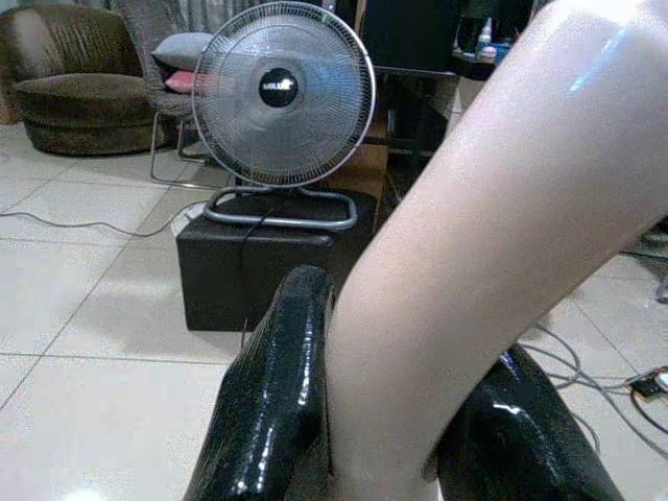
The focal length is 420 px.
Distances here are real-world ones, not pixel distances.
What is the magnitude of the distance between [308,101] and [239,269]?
425mm

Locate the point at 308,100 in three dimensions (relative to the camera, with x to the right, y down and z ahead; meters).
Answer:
(-0.058, -0.332, 0.967)

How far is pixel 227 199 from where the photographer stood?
114.3 cm

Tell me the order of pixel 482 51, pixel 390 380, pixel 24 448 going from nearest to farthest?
pixel 390 380 → pixel 24 448 → pixel 482 51

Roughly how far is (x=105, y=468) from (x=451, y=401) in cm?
94.3

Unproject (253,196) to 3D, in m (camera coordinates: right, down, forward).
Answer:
(-0.221, -0.134, 1.155)

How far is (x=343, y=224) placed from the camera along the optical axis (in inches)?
40.90

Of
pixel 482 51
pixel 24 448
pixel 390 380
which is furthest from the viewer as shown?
pixel 482 51

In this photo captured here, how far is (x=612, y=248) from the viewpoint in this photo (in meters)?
0.075

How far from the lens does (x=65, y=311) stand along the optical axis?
1122 mm

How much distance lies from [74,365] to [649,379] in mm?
1401

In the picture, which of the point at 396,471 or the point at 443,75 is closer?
the point at 396,471

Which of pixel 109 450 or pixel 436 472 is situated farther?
pixel 109 450

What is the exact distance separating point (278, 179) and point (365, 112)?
0.256 meters

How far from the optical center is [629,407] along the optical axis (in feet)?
3.317

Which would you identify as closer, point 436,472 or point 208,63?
point 436,472

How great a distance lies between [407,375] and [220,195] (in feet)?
3.727

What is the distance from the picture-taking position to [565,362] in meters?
1.119

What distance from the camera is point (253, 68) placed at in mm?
963

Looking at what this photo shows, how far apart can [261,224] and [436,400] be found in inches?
38.56

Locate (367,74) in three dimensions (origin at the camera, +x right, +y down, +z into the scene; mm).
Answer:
(77, -389, 958)

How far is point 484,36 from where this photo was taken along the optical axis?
1147 millimetres

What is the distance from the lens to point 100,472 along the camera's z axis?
787 millimetres
